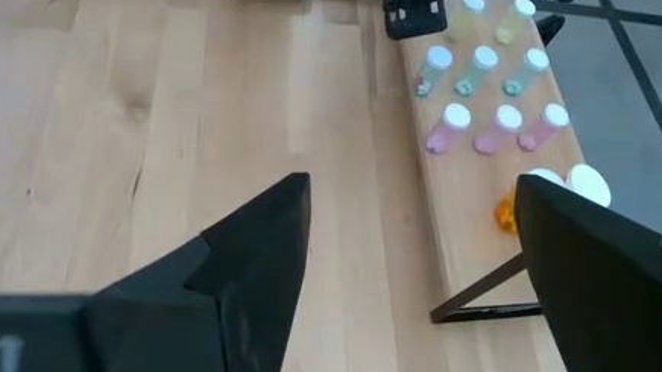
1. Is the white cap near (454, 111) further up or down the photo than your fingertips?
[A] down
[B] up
[B] up
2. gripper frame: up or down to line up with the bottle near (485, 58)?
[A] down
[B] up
[A] down
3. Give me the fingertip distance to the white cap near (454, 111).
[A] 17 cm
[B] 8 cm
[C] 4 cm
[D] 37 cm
[D] 37 cm
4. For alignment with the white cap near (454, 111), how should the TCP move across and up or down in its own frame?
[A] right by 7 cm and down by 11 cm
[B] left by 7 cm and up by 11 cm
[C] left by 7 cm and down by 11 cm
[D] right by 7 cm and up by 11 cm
[A] right by 7 cm and down by 11 cm
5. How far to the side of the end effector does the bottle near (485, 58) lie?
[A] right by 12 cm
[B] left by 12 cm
[A] right by 12 cm
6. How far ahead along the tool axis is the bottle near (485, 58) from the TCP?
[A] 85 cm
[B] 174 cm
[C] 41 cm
[C] 41 cm
